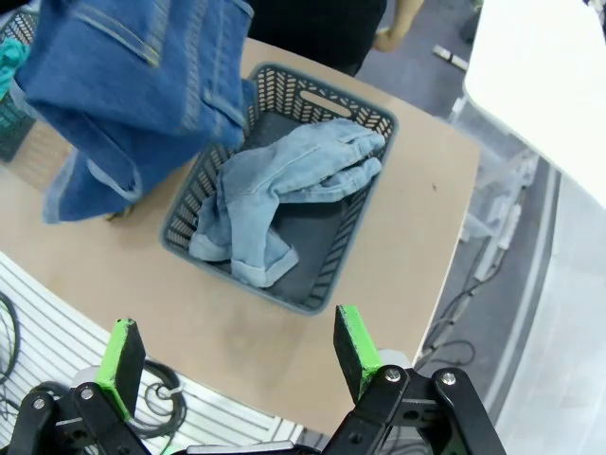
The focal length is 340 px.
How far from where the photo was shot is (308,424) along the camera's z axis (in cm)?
48.3

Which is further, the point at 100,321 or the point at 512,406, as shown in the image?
the point at 512,406

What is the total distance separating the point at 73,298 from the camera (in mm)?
479

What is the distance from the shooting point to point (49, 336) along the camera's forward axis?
0.583 m

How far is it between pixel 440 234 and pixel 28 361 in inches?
35.88

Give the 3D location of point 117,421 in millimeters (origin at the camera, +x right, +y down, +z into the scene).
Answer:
(-50, 51, 74)

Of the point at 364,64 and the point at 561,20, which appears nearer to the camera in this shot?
the point at 561,20

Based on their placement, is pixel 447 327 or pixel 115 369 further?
pixel 447 327

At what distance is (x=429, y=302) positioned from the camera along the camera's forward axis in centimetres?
53.3

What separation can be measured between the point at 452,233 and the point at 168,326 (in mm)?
494

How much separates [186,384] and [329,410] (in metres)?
0.292

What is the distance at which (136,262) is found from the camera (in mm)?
503

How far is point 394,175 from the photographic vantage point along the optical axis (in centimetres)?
56.9

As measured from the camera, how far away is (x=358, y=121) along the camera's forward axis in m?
0.500

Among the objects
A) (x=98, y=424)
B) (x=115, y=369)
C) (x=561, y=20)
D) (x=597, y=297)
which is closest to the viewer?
(x=98, y=424)

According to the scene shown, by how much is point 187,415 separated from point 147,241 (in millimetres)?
358

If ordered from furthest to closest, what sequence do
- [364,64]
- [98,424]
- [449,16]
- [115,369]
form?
[449,16] → [364,64] → [115,369] → [98,424]

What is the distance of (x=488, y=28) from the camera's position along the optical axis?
699 millimetres

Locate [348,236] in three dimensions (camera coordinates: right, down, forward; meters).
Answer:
(0.057, 0.002, 0.422)

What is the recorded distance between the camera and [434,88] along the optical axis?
5.438 feet

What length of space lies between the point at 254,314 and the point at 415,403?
435mm

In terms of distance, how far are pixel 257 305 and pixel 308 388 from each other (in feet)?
0.496

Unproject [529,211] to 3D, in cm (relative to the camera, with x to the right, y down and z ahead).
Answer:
(124.0, -12.4, 158.8)
